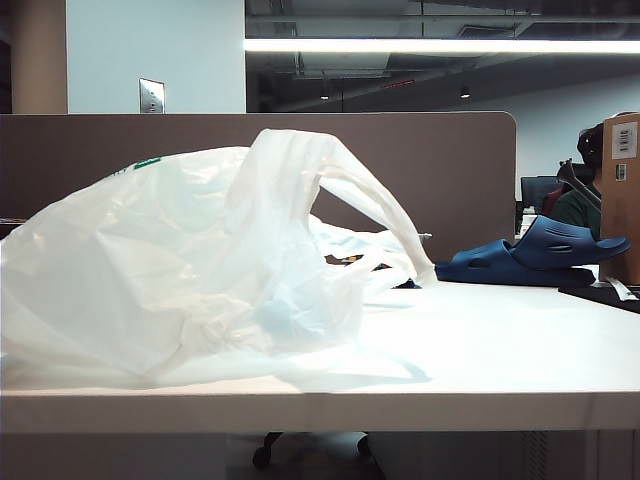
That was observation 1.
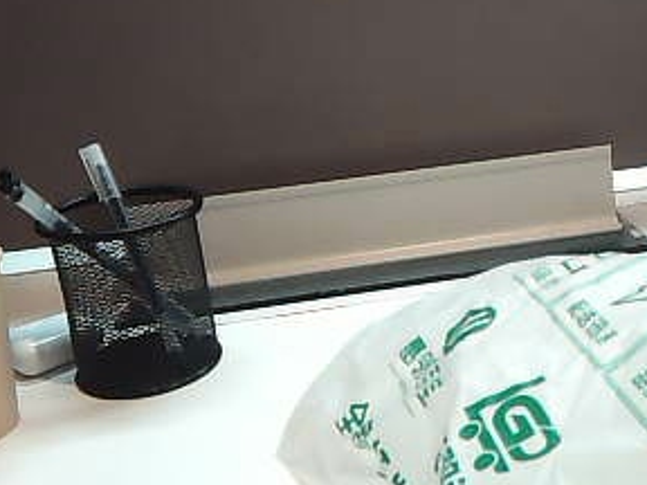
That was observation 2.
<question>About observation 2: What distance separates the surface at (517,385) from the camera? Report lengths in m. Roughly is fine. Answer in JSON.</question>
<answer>{"value_m": 0.27}</answer>
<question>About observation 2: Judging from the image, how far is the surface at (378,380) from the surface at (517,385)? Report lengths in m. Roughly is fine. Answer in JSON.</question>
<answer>{"value_m": 0.07}</answer>
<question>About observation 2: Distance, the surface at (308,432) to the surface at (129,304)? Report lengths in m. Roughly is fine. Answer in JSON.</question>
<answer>{"value_m": 0.24}</answer>
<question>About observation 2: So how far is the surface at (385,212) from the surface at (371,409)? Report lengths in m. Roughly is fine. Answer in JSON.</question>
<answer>{"value_m": 0.44}</answer>
